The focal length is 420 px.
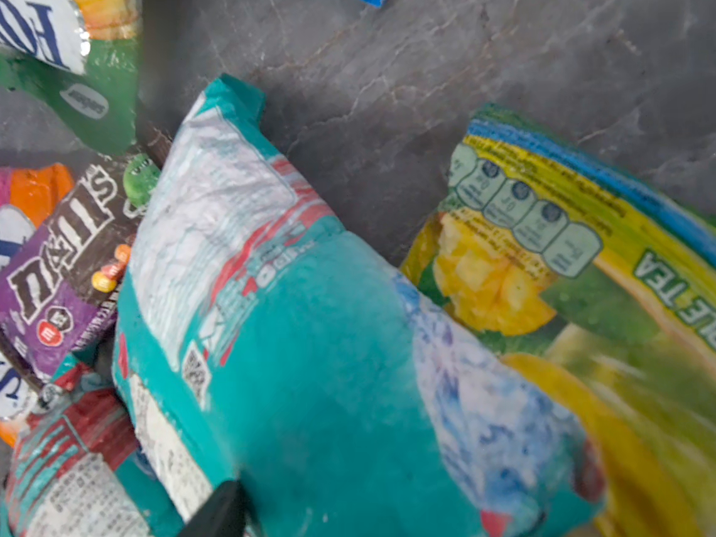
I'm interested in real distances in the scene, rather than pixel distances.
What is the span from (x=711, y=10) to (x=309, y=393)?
0.395 feet

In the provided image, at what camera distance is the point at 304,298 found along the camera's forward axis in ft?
0.285

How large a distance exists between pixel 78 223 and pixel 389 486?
0.518ft

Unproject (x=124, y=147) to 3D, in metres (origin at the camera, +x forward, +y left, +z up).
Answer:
(0.151, 0.083, 0.040)

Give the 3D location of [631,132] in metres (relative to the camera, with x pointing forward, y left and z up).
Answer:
(0.104, -0.068, 0.032)

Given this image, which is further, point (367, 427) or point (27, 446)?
point (27, 446)

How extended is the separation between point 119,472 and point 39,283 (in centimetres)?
8.3

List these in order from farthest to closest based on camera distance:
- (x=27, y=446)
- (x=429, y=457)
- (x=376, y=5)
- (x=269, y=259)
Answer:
(x=27, y=446) → (x=376, y=5) → (x=269, y=259) → (x=429, y=457)

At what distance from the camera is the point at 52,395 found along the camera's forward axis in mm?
165

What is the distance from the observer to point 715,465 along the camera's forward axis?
0.074 meters

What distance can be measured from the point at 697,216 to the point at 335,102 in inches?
4.05

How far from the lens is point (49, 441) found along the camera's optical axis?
156mm

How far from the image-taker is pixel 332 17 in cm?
13.8

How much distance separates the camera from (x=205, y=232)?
103mm

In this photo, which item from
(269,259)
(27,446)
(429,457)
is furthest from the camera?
(27,446)

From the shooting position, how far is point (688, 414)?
0.077 metres

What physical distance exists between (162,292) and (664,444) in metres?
0.113

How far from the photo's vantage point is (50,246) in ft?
0.570

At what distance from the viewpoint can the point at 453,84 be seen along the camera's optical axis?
0.402 feet

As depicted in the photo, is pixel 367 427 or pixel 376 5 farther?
pixel 376 5

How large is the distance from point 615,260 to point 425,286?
41mm

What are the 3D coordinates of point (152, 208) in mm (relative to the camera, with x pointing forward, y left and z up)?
(116, 56, 15)

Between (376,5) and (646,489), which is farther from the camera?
(376,5)
